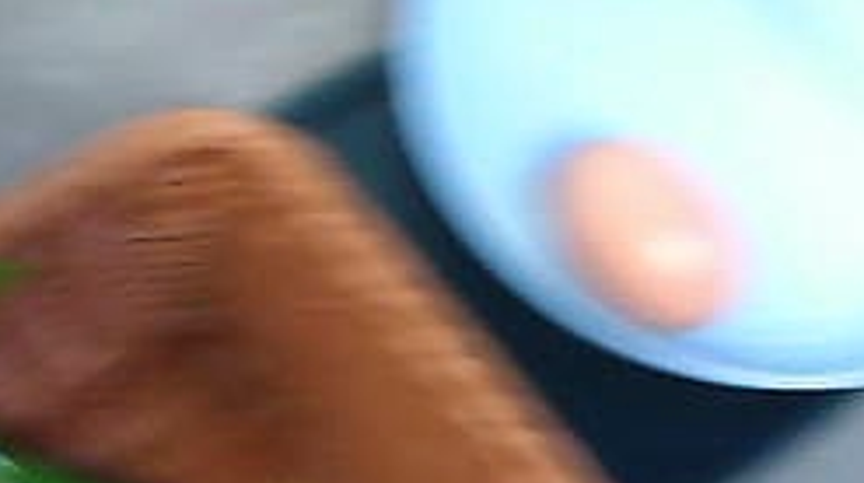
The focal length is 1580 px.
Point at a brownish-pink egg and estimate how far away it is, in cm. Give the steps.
Position in the image: (655, 246)
Edges: (565, 154), (721, 310)
Span in pixels = √((721 - 565)² + (310 - 154)²) = 221 px
Physical span ≈ 6.3 cm
Distance from the camera = focal length × physical span / span in pixels = 1580 × 6.3 / 221 = 45.0 cm
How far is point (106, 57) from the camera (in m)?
0.491
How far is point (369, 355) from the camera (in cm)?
39.4
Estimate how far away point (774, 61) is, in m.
0.509
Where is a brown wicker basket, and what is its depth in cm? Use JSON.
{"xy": [218, 334], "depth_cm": 43.9}
